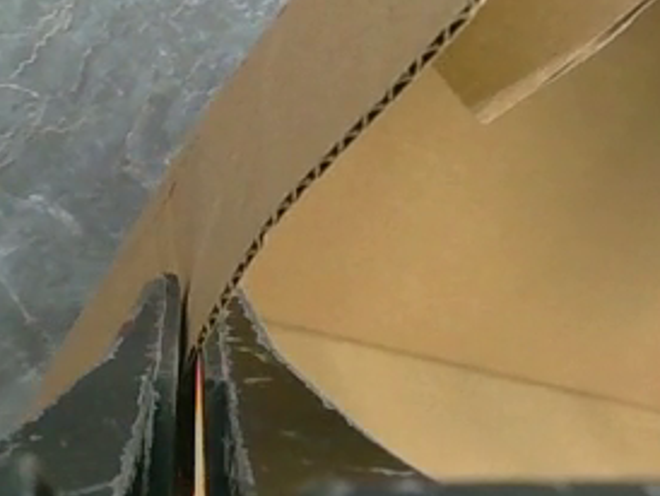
depth of pixel <376, 179>:
23.6 cm.
lens-to-pixel <540, 297> distance:
28.6 cm.
pixel <285, 68> depth (from camera):
13.8 cm.
